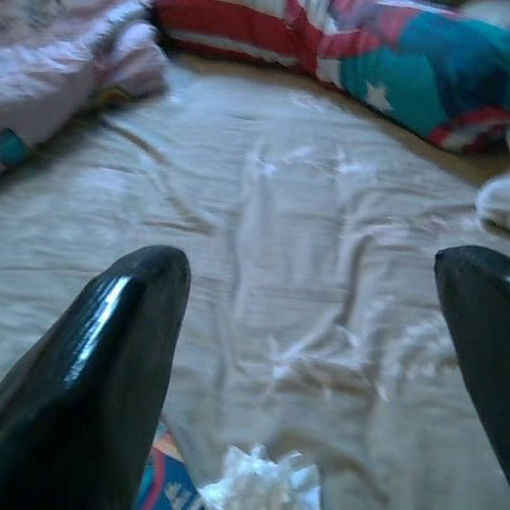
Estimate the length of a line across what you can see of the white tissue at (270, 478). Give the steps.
True size ~ 7.6 cm
Endpoints: (221, 478), (318, 478)
Size in pixels = 318 - 221 = 97 px
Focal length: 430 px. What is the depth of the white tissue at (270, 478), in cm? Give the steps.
Distance = focal length * true size / size in pixels = 430 * 7.6 / 97 = 33.7 cm
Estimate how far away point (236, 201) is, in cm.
61.9
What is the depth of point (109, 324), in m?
0.063
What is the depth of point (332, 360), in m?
0.427
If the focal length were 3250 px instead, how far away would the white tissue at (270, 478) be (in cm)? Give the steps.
Distance = focal length * true size / size in pixels = 3250 * 7.6 / 97 = 254.6 cm
